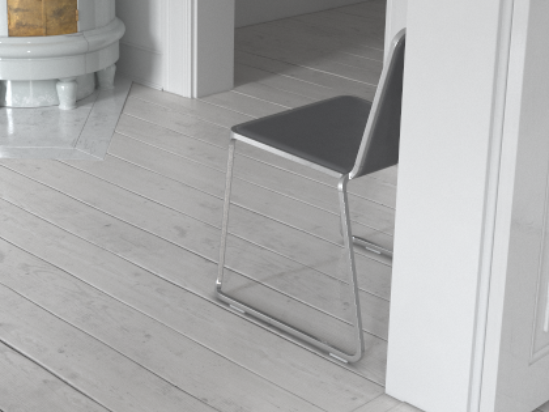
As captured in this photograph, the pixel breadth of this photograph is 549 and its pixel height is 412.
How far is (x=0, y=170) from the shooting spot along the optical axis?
391 cm

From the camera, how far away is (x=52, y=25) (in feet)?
14.4

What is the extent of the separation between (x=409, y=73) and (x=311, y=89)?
258 cm

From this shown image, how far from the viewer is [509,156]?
224 centimetres

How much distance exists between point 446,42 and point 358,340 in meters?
0.78

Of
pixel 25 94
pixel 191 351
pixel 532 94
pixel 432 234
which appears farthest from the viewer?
pixel 25 94

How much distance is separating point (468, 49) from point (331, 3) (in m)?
4.31

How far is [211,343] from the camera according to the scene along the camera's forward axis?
112 inches

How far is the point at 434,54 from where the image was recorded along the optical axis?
231 cm

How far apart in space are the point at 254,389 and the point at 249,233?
2.90 ft

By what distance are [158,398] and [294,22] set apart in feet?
12.5

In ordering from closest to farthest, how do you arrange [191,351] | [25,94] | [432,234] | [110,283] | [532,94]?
[532,94] < [432,234] < [191,351] < [110,283] < [25,94]

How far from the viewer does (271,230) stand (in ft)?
11.5

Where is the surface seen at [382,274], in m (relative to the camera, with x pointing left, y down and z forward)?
(-0.30, 0.18, 3.24)

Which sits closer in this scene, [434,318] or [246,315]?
[434,318]

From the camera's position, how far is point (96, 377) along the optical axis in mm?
2671

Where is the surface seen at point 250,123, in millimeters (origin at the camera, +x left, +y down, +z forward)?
(62, -211, 2965)

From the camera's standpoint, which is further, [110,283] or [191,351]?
[110,283]

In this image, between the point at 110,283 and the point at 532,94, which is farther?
the point at 110,283

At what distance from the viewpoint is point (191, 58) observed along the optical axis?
4.71 m

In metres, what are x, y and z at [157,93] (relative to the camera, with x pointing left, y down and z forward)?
(0.49, -0.47, 4.82)

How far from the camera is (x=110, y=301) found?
9.95 feet

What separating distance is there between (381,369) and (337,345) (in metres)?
0.14
